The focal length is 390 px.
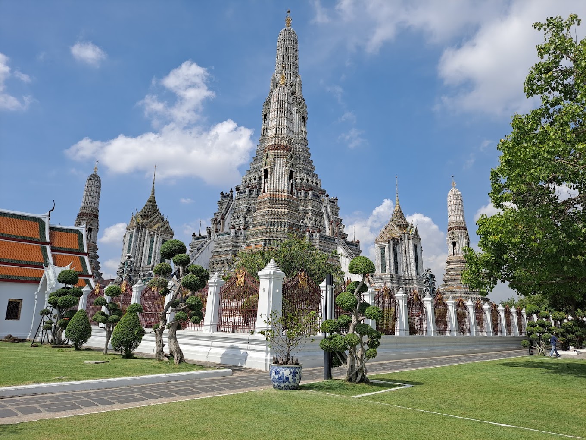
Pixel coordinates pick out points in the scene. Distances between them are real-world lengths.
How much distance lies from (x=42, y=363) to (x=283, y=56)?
55859 mm

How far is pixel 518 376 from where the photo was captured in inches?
432

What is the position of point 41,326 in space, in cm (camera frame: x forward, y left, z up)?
(1964, 1268, -536)

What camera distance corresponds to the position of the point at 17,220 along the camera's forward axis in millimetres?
23500

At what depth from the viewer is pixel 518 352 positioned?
859 inches

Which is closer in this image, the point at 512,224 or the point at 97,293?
the point at 512,224

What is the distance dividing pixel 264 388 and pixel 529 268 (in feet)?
27.2

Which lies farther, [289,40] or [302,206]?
[289,40]

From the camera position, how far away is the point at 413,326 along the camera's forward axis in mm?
17438

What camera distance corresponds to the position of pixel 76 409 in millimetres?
5785

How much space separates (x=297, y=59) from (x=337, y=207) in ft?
82.4

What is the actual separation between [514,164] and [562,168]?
1.32m

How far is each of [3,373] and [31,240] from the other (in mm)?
17616

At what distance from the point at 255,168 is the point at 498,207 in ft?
133

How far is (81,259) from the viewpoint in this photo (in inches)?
966

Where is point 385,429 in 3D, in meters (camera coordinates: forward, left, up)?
(5.05, -1.20, -2.71)

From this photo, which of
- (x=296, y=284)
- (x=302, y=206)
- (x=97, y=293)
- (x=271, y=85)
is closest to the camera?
(x=296, y=284)

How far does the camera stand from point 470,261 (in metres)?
13.2

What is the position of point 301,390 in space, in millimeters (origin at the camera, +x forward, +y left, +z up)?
(7551, -163, -3304)

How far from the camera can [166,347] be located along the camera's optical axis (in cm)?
1440

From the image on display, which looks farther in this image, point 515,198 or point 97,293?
point 97,293

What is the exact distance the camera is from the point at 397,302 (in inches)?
669

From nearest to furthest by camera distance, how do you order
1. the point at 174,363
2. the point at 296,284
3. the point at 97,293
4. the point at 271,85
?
the point at 174,363 < the point at 296,284 < the point at 97,293 < the point at 271,85
